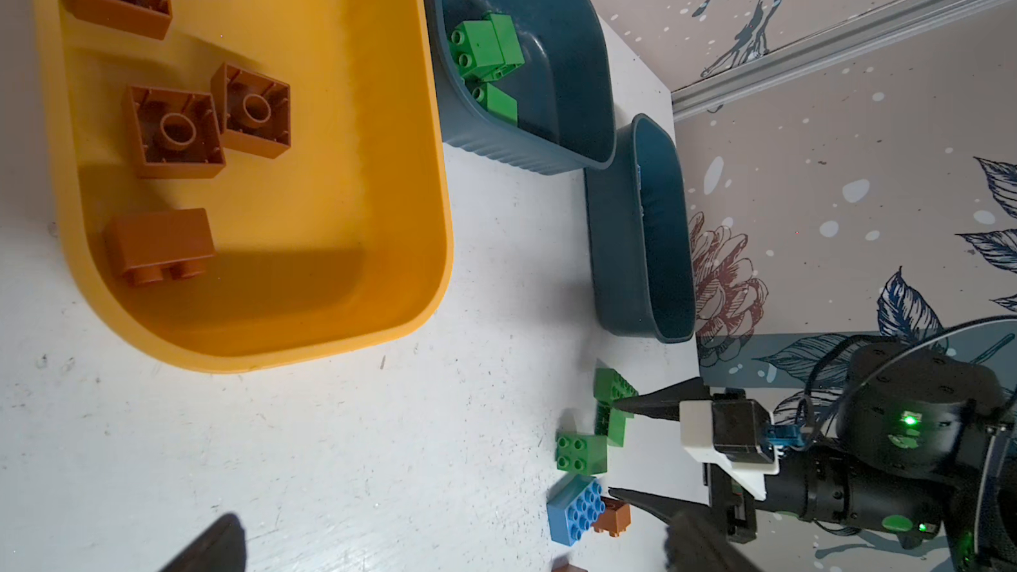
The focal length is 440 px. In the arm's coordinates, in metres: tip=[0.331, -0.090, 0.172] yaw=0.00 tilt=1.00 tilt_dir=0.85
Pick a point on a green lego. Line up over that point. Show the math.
Green lego: pixel (581, 450)
Going straight down, the gripper lands at: (203, 459)
Offset right in the image ≈ 0.304 m
Offset up in the image ≈ -0.022 m (measured in the arm's xy plane; from this camera angle, the point appears above the landing spot)
Image right, in the arm's axes = (cos(yaw), sin(yaw)) = (cos(0.00), sin(0.00)) = (1.000, 0.000)
Image up, in the arm's axes = (-sin(yaw), cos(yaw)) = (0.000, 1.000)
Move = offset right · image right + offset up · image up = 0.304 · (1.000, 0.000) + (-0.022) · (0.000, 1.000) = (0.304, -0.022) m
Target = tip + move = (0.331, -0.090) + (0.304, -0.022) = (0.635, -0.112) m
Length of the move = √(0.304² + (-0.022)²) = 0.305 m
Already lined up (within 0.02 m)? 0.305 ≥ 0.02, so no
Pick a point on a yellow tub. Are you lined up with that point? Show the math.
Yellow tub: pixel (327, 275)
Going straight down, the gripper lands at: (203, 459)
Offset right in the image ≈ 0.053 m
Offset up in the image ≈ 0.089 m
Image right, in the arm's axes = (cos(yaw), sin(yaw)) = (cos(0.00), sin(0.00)) = (1.000, 0.000)
Image up, in the arm's axes = (-sin(yaw), cos(yaw)) = (0.000, 1.000)
Move = offset right · image right + offset up · image up = 0.053 · (1.000, 0.000) + 0.089 · (0.000, 1.000) = (0.053, 0.089) m
Target = tip + move = (0.331, -0.090) + (0.053, 0.089) = (0.384, -0.001) m
Length of the move = √(0.053² + 0.089²) = 0.104 m
Lined up (within 0.02 m)? 0.104 ≥ 0.02, so no
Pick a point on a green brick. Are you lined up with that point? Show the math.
Green brick: pixel (473, 39)
Going straight down, the gripper lands at: (203, 459)
Offset right in the image ≈ 0.140 m
Offset up in the image ≈ 0.268 m
Image right, in the arm's axes = (cos(yaw), sin(yaw)) = (cos(0.00), sin(0.00)) = (1.000, 0.000)
Image up, in the arm's axes = (-sin(yaw), cos(yaw)) = (0.000, 1.000)
Move = offset right · image right + offset up · image up = 0.140 · (1.000, 0.000) + 0.268 · (0.000, 1.000) = (0.140, 0.268) m
Target = tip + move = (0.331, -0.090) + (0.140, 0.268) = (0.471, 0.178) m
Length of the move = √(0.140² + 0.268²) = 0.302 m
Lined up (within 0.02 m)? 0.302 ≥ 0.02, so no
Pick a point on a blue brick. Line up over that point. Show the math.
Blue brick: pixel (576, 507)
Going straight down, the gripper lands at: (203, 459)
Offset right in the image ≈ 0.305 m
Offset up in the image ≈ -0.068 m
Image right, in the arm's axes = (cos(yaw), sin(yaw)) = (cos(0.00), sin(0.00)) = (1.000, 0.000)
Image up, in the arm's axes = (-sin(yaw), cos(yaw)) = (0.000, 1.000)
Move = offset right · image right + offset up · image up = 0.305 · (1.000, 0.000) + (-0.068) · (0.000, 1.000) = (0.305, -0.068) m
Target = tip + move = (0.331, -0.090) + (0.305, -0.068) = (0.636, -0.158) m
Length of the move = √(0.305² + (-0.068)²) = 0.312 m
Already lined up (within 0.02 m)? 0.312 ≥ 0.02, so no
